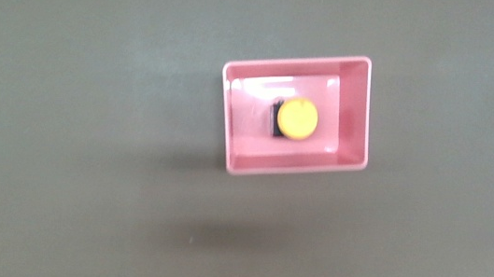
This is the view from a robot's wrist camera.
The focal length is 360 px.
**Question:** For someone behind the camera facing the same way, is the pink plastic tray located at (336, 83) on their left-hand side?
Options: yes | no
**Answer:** no

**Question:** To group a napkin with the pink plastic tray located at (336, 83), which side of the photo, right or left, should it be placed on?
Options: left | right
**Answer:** right

